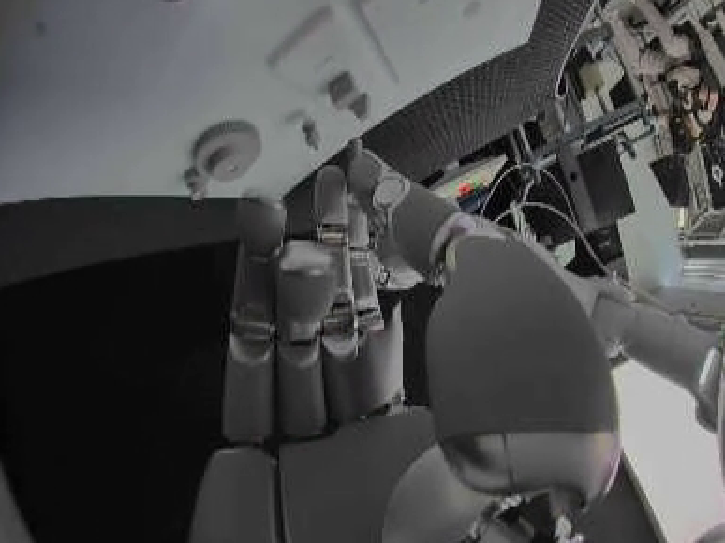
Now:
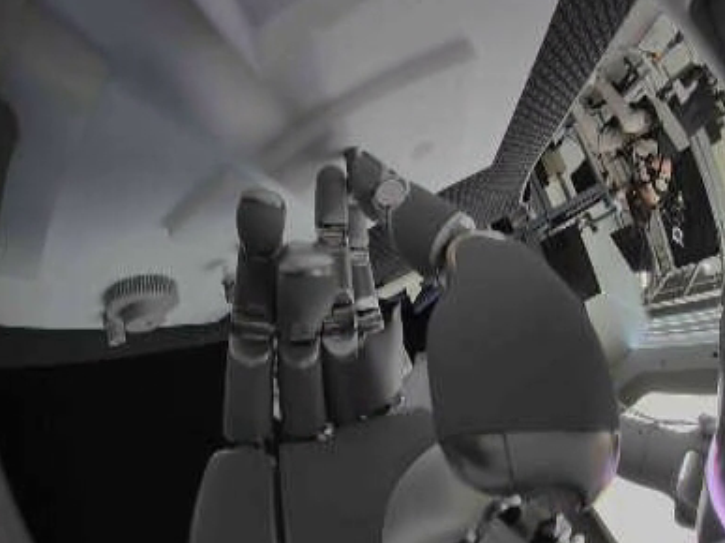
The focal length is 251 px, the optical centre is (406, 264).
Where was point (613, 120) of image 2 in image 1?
[655, 42]
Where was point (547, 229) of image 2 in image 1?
[583, 144]
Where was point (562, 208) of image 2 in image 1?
[599, 122]
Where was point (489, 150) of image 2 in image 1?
[526, 26]
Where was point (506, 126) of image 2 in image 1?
[540, 1]
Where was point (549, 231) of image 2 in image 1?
[585, 146]
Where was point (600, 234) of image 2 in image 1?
[638, 161]
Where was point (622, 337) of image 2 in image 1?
[655, 273]
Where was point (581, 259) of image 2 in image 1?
[617, 176]
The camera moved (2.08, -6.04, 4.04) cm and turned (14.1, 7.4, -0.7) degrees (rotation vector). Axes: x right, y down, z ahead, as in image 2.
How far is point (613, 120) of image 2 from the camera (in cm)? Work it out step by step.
In image 1: (655, 42)
Lens distortion: too large to triangulate
Depth ≈ 176.9 cm
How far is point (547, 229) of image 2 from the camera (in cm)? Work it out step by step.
In image 1: (583, 144)
Lens distortion: too large to triangulate
Depth ≈ 118.6 cm
